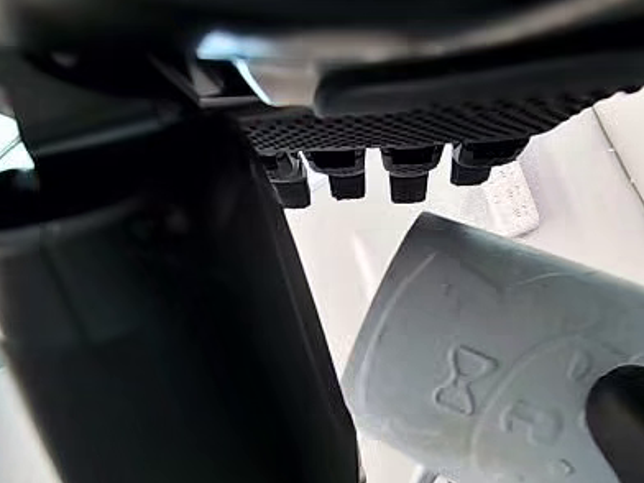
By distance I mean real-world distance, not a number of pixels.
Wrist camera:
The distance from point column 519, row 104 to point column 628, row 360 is 0.086 m.
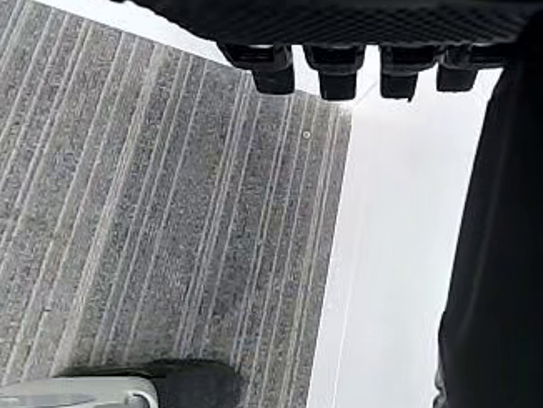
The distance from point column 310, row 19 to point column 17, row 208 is 0.624 m.
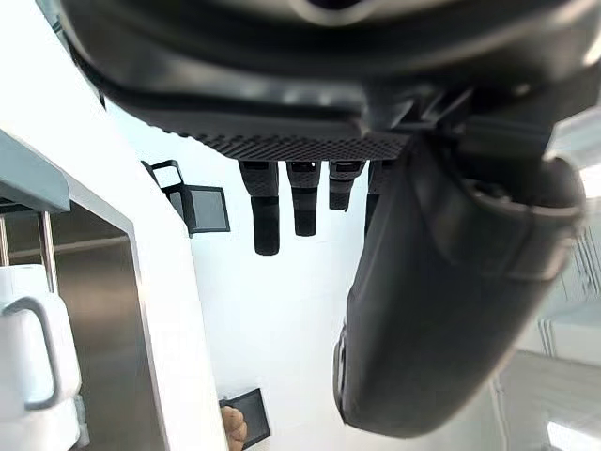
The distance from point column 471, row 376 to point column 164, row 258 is 0.658 m.
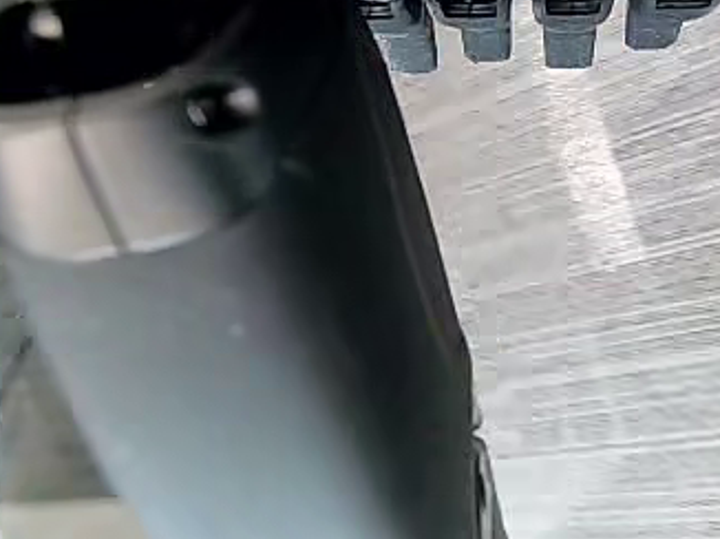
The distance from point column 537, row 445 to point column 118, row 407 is 0.846 m.
